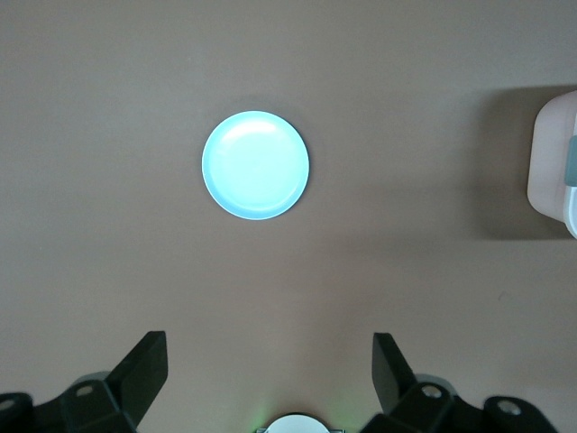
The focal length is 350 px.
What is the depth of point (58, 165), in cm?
63.9
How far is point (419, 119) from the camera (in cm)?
58.4
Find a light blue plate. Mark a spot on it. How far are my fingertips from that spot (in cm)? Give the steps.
Where the fingertips would meet: pixel (269, 352), depth ≈ 16.4 cm
Light blue plate: pixel (255, 165), depth ≈ 61.1 cm
Forward = object depth - fingertip depth = 61.1 - 16.4 = 44.7 cm
Right of the fingertips ≈ -5.2 cm
Down from the fingertips ≈ -15.8 cm
Straight-line distance = √(forward² + right² + down²) = √(44.7² + (-5.2)² + (-15.8)²) = 47.7 cm
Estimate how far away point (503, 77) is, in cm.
56.2
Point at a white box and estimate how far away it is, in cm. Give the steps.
Location: (554, 163)
Opposite edges: (552, 99), (552, 217)
Size in the image = 217 - 99 = 118 px
Real size ≈ 18.1 cm
Distance from the camera = focal length · real size / size in the image = 350 · 18.1 / 118 = 53.7 cm
